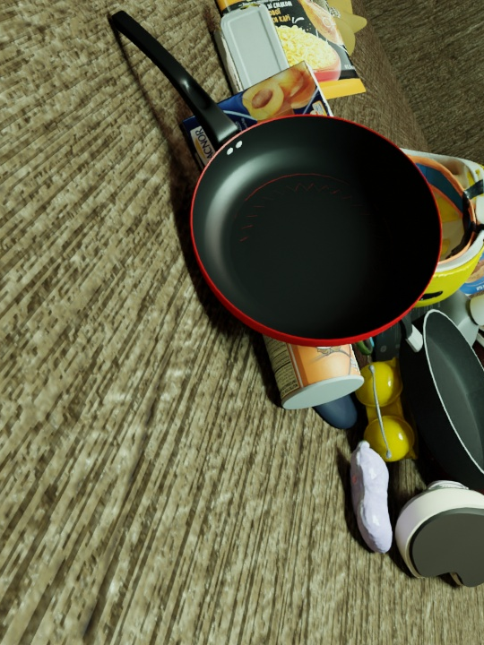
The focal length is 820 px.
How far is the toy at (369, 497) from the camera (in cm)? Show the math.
Edge pixels: (367, 441), (374, 551)
Real size ≈ 10.7 cm
Size in the image = √((374 − 367)² + (551 − 441)²) = 110 px
Depth = focal length × real size / size in the image = 820 × 10.7 / 110 = 79.8 cm
